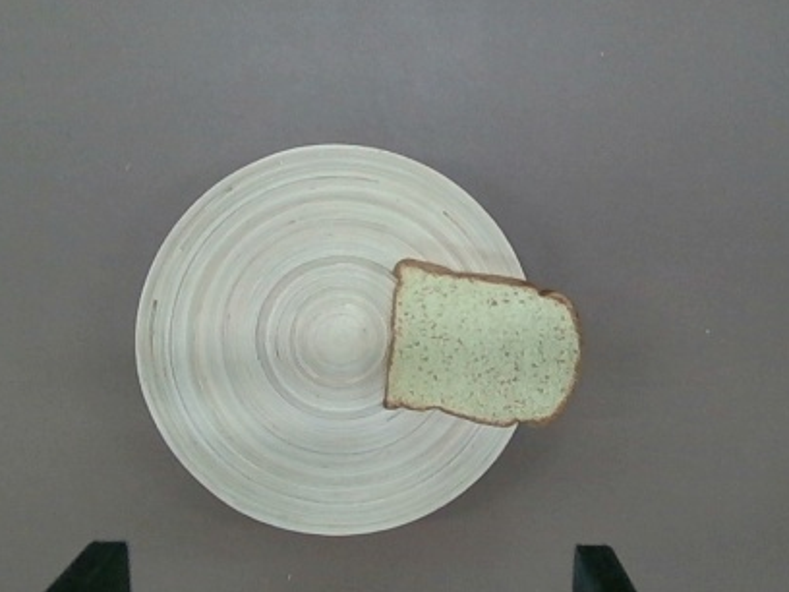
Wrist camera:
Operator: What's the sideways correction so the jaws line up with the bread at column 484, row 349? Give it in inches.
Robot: right 2.7 inches
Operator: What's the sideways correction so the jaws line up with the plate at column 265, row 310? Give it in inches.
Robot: left 3.8 inches
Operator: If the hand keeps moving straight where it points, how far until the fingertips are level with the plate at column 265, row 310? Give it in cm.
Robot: roughly 41.6 centimeters
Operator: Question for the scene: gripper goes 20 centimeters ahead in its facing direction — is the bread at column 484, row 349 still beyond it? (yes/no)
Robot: yes
